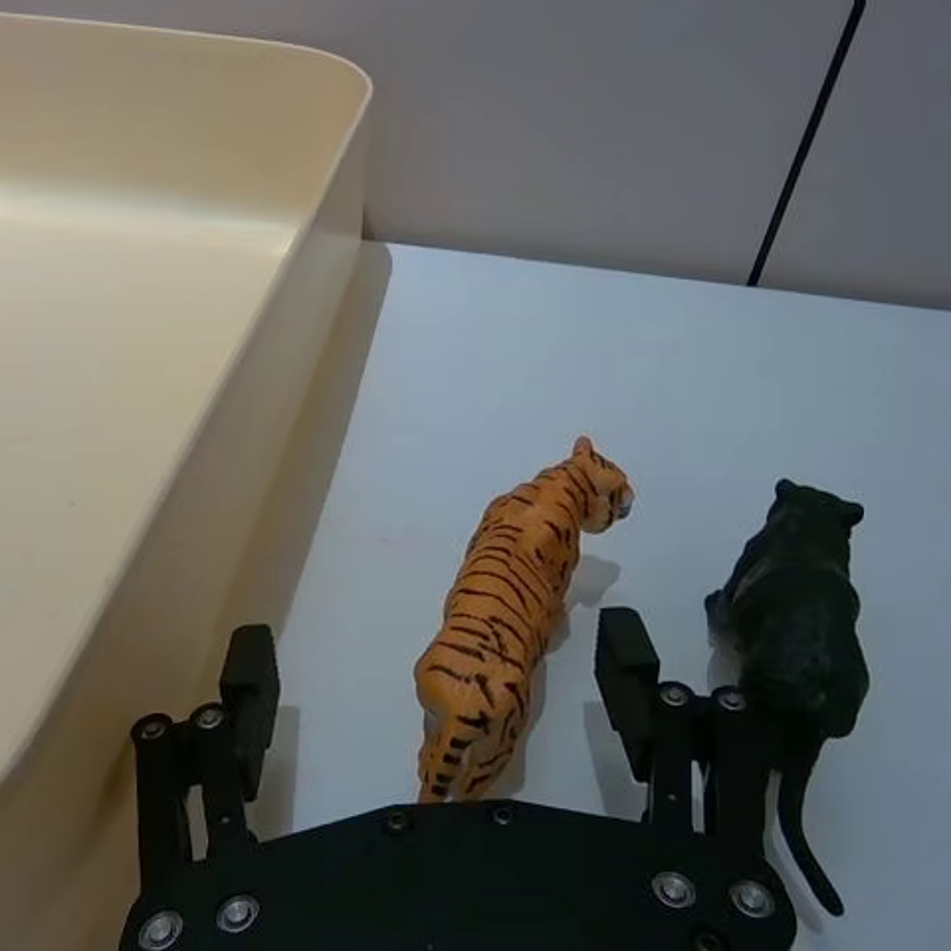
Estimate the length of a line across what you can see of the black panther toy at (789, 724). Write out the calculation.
Real span: about 9.2 cm
Edge pixels: (780, 480), (794, 858)
Apparent span = sqrt((794 - 780)^2 + (858 - 480)^2) = 378 px
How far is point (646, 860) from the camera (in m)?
0.108
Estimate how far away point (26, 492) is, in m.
0.257
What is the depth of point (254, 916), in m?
0.103
